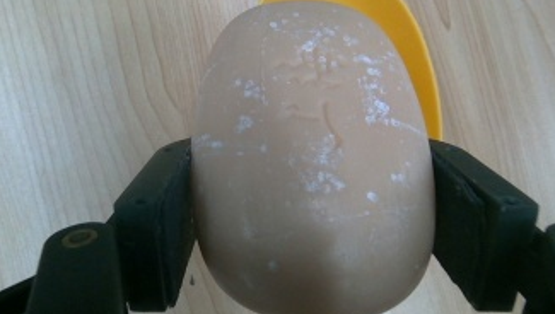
How far into the scene is point <330, 265>, counting from the camera in cm?
Close to 7.1 centimeters.
At which pixel can you see the tan egg, and how far away, in cm?
<313, 164>, 7.1 centimeters
Could you estimate how far point <116, 241> is from the camera in cm?
Estimated at 6.7 centimeters.
